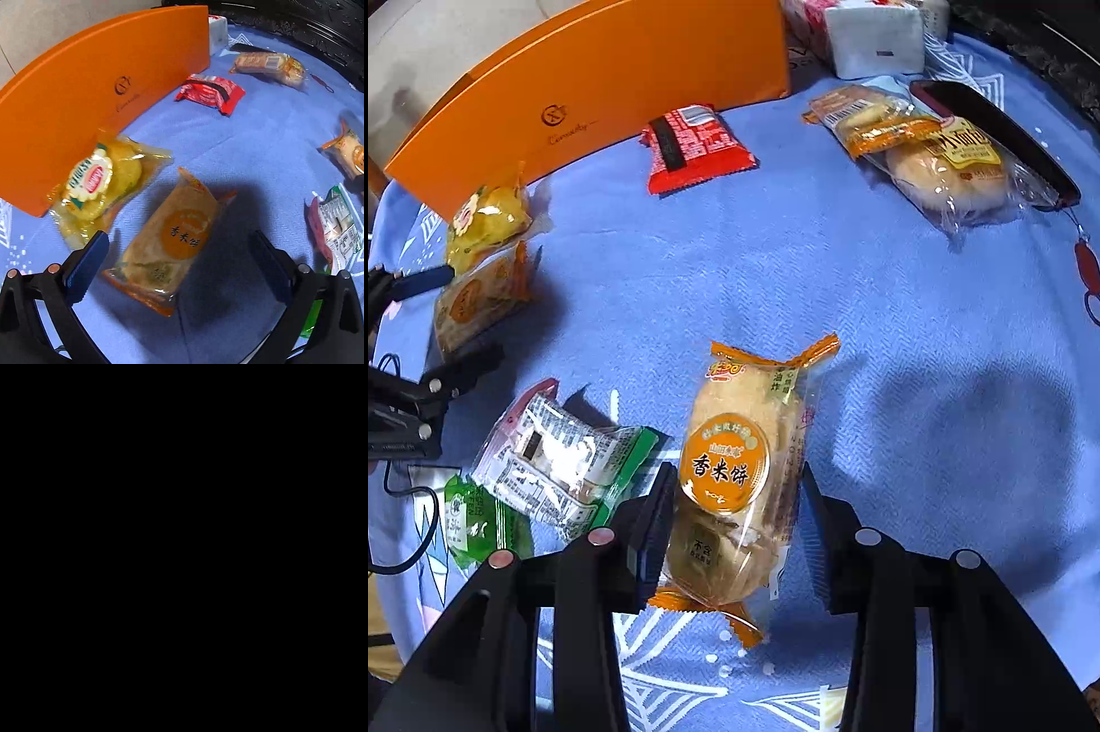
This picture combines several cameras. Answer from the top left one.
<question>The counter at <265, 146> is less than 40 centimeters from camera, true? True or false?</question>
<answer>true</answer>
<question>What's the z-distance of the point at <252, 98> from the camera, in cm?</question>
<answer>19.8 centimeters</answer>
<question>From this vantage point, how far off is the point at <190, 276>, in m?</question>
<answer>0.112 meters</answer>
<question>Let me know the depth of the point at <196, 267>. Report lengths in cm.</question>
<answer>11.5 centimeters</answer>
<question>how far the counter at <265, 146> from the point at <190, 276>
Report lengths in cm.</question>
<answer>14.1 centimeters</answer>
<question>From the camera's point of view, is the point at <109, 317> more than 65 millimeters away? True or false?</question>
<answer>true</answer>
